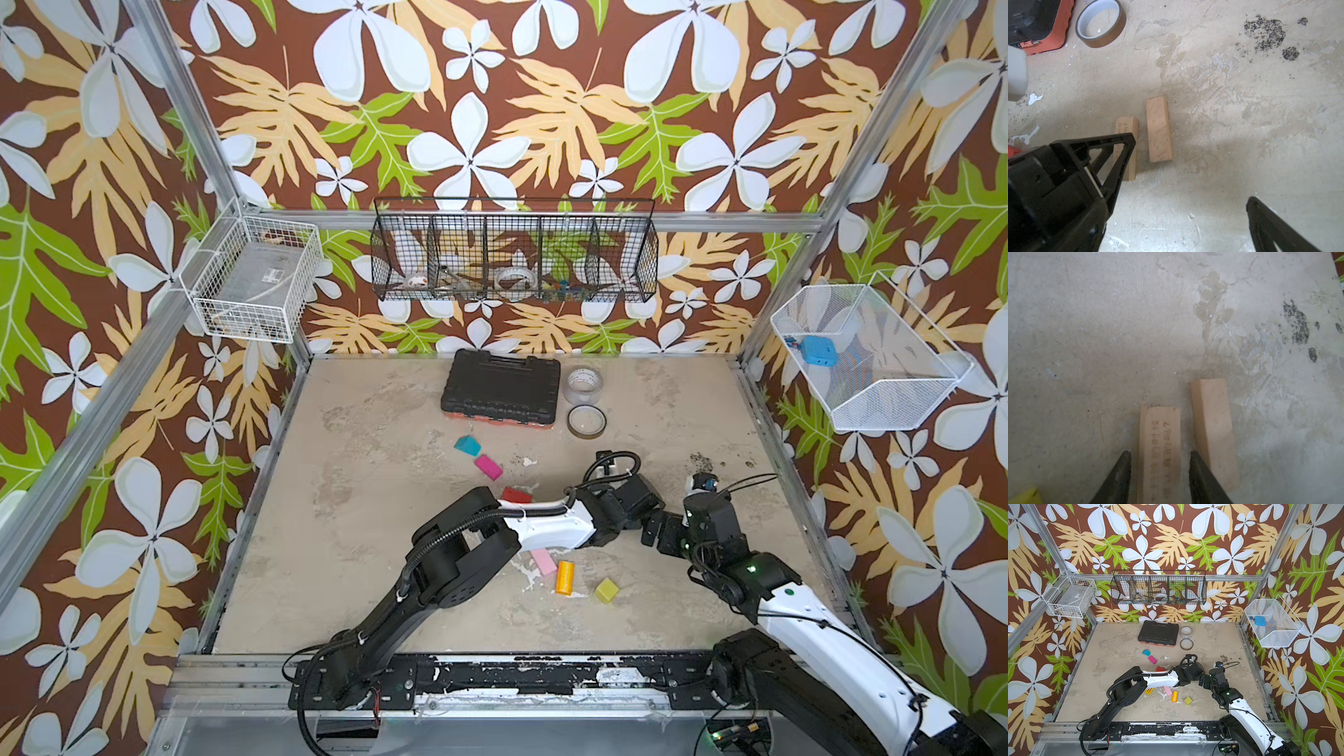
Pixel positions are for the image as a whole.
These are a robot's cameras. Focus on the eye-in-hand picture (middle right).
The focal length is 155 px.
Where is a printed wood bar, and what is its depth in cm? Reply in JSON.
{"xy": [1160, 428], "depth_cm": 9.7}
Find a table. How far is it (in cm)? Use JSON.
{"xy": [1060, 333], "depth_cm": 10.0}
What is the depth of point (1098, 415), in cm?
10.0
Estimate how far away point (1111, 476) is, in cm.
7.2
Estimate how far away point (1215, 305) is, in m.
0.152
